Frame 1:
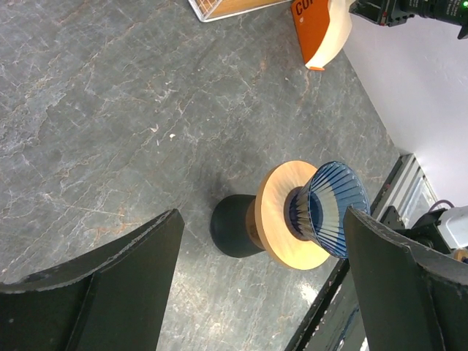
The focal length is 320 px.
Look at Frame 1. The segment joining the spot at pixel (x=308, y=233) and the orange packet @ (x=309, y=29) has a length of 0.460 meters.
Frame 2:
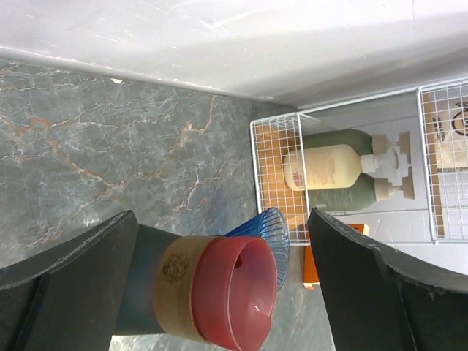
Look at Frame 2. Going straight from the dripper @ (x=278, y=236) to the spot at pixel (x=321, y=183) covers 0.219 meters.
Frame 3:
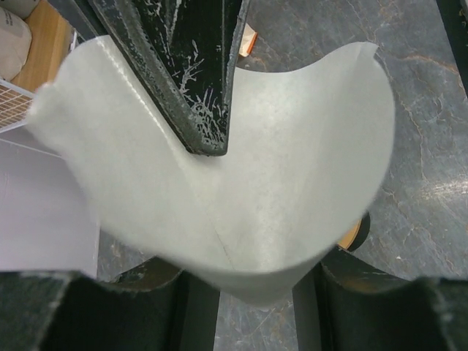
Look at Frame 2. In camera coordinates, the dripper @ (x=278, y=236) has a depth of 0.383 meters.
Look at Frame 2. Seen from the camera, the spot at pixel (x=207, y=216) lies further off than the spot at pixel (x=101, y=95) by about 0.124 meters.
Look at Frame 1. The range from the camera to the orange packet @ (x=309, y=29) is 0.602 meters.
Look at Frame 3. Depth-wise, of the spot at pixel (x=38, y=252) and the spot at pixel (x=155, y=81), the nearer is the spot at pixel (x=155, y=81).
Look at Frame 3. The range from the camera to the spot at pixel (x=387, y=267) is 0.395 meters.
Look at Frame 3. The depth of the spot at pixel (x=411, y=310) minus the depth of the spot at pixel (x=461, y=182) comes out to -0.340 meters.
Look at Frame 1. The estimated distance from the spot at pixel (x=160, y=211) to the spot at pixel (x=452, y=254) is 0.498 meters.
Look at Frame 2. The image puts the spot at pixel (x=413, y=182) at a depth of 0.613 meters.
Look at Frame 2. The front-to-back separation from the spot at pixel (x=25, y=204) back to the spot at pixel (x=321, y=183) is 0.362 meters.
